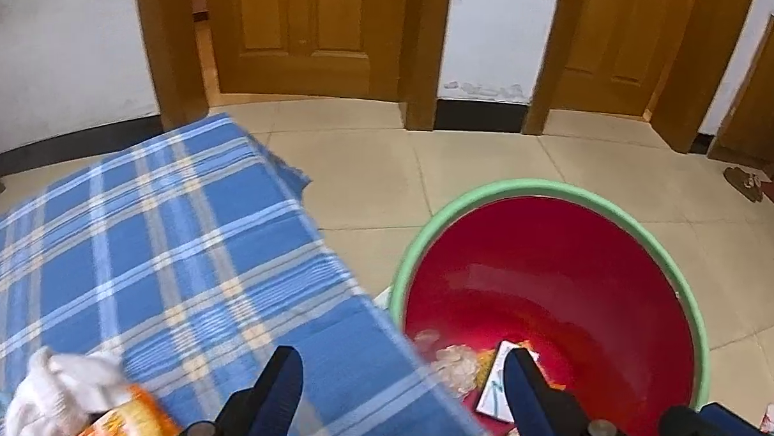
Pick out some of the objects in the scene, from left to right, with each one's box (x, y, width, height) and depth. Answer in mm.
crumpled clear plastic: [431, 345, 48, 54]; 432 mm
orange snack packet: [474, 339, 92, 52]; 454 mm

